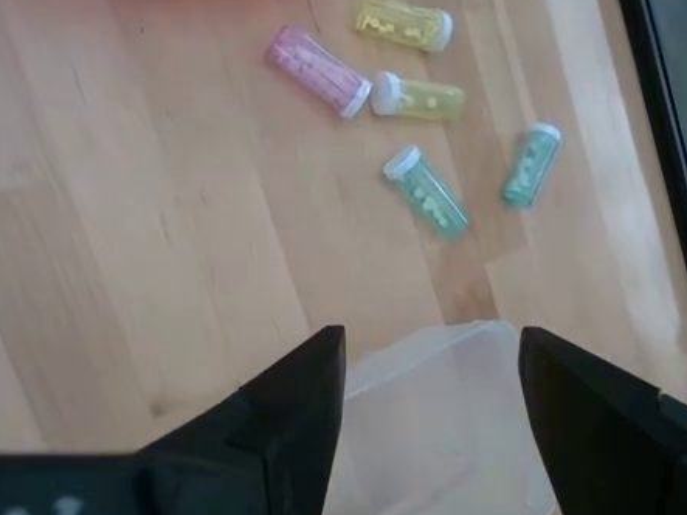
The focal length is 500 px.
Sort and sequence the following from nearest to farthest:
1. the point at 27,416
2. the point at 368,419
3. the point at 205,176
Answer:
the point at 27,416 → the point at 205,176 → the point at 368,419

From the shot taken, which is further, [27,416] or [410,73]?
[410,73]

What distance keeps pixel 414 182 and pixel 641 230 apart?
10.06 inches

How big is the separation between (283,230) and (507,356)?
0.19m

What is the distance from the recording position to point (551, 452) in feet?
0.28

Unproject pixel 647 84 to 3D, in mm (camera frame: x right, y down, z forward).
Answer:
(285, -162, 438)

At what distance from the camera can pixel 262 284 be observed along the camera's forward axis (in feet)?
0.97

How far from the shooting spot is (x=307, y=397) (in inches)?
2.82

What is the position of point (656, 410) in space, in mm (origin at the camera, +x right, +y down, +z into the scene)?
(41, 20, 61)

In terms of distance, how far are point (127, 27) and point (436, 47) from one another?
190 mm

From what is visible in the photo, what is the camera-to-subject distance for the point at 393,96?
1.018 feet

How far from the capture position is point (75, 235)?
261 mm

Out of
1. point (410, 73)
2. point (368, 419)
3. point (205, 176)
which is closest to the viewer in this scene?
point (205, 176)

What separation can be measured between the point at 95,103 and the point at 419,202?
0.19 metres

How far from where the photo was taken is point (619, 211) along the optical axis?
42.1 cm

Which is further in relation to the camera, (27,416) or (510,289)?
(510,289)

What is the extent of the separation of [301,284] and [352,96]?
117mm

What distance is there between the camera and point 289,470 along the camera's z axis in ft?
0.21

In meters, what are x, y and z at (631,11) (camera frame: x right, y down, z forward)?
(0.266, -0.227, 0.432)

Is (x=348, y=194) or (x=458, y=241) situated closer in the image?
(x=348, y=194)

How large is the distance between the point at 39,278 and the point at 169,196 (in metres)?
0.07

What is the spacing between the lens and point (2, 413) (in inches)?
9.64

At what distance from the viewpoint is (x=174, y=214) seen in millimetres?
279
